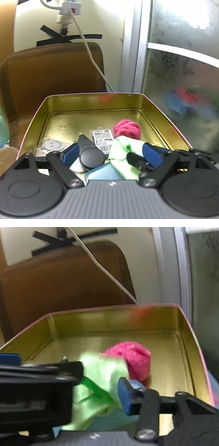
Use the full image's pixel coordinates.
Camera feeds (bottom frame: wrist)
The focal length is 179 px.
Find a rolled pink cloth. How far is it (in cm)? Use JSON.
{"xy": [132, 359], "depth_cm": 23.4}
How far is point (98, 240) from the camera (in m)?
0.416
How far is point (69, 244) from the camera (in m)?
0.410
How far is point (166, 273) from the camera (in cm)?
43.6
